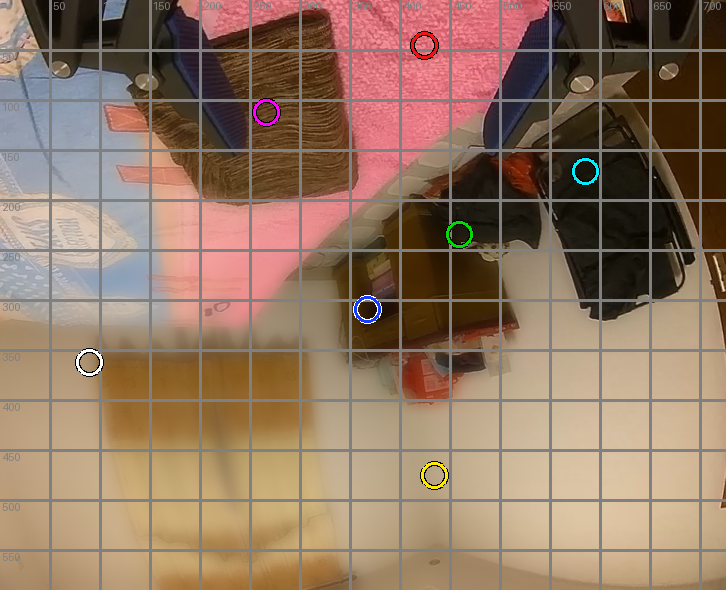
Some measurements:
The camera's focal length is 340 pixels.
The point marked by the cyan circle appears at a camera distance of one hundred fourteen centimetres.
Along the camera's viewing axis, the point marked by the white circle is one hundred sixty-two centimetres out.
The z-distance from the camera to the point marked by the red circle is twenty-four centimetres.
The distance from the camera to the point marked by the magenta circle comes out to twenty-eight centimetres.
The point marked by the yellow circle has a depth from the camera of two hundred thirty-seven centimetres.
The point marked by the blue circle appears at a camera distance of two hundred twenty-three centimetres.
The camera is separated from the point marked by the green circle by one hundred sixty-four centimetres.
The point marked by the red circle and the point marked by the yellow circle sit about two hundred seventy-four centimetres from each other.
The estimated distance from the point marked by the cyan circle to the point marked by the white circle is two hundred eighty-eight centimetres.
